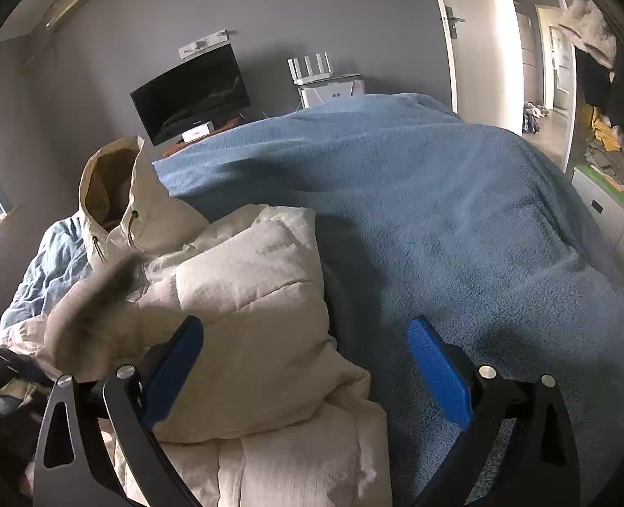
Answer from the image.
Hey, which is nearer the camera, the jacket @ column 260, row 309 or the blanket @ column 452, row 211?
jacket
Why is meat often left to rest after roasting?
Resting helps the meat keep its juices when it is cut.
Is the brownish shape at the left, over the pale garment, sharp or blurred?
Blurred.
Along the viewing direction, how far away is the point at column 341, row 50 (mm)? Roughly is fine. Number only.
1267
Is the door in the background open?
Yes, it's open.
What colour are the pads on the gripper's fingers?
Blue.
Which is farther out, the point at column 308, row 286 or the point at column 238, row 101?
point at column 238, row 101
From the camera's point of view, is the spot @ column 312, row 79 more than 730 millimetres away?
yep
